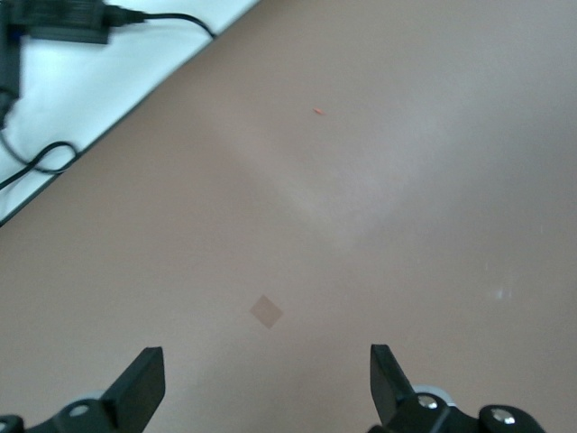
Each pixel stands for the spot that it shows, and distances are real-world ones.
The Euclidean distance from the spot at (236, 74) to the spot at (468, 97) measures 0.266 m.
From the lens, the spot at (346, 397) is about 0.356 m away.
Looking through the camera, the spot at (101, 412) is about 0.102 m away.
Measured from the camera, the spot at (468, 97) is 0.388 m away.
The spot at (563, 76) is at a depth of 0.384 m.
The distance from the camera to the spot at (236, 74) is 0.411 m.
